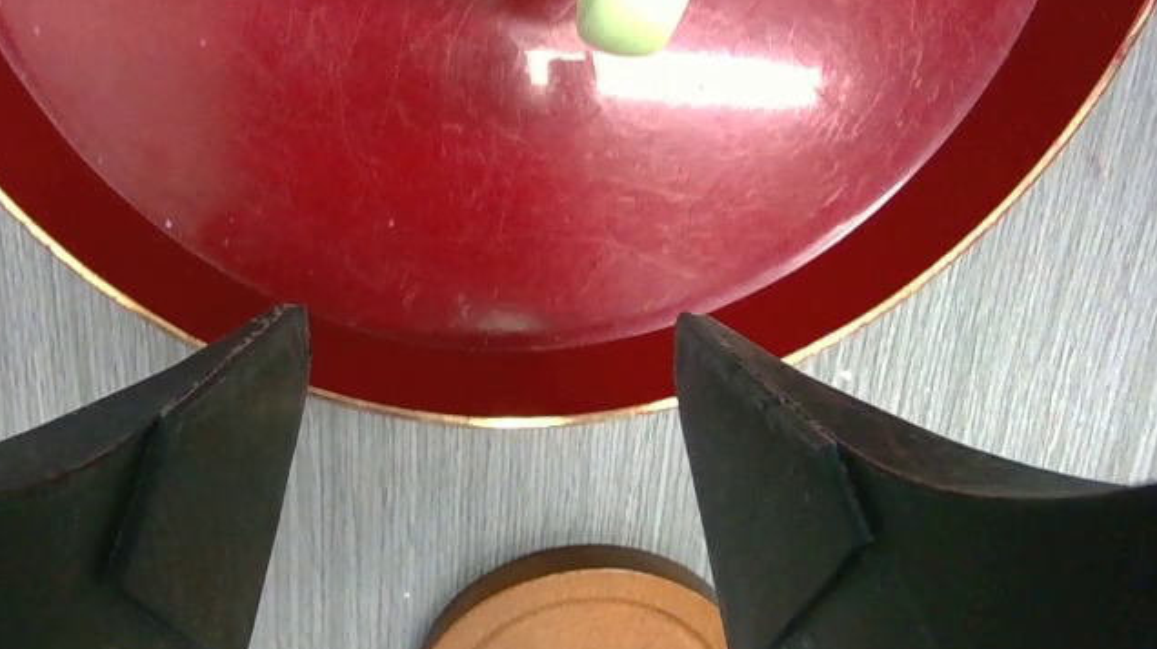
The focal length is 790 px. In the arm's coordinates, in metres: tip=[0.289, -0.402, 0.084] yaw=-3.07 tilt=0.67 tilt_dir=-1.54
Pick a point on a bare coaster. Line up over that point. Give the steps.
Bare coaster: pixel (577, 624)
Where the gripper would land: (486, 250)
Error right in the image ≈ 0.027 m
Error up in the image ≈ -0.116 m
Image right, in the arm's axes = (cos(yaw), sin(yaw)) = (cos(-3.07), sin(-3.07)) = (-0.997, -0.072)
Image up, in the arm's axes = (-sin(yaw), cos(yaw)) = (0.072, -0.997)
Move = error right × image right + error up × image up = 0.027 × (-0.997, -0.072) + (-0.116) × (0.072, -0.997) = (-0.035, 0.114) m
New position = tip + move = (0.289, -0.402) + (-0.035, 0.114) = (0.254, -0.288) m
Distance to move = √((-0.035)² + 0.114²) = 0.119 m
Lined up before the move (within 0.02 m)? 0.119 ≥ 0.02, so no
